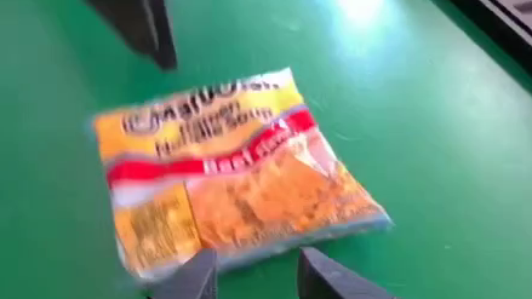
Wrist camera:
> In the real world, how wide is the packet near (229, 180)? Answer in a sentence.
It's about 11 cm across.
